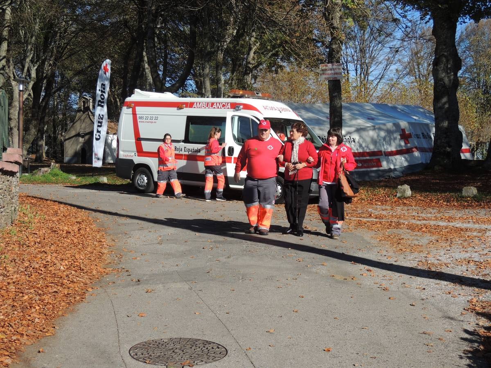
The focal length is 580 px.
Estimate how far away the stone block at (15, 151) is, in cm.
1038.7
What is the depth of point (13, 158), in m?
9.930
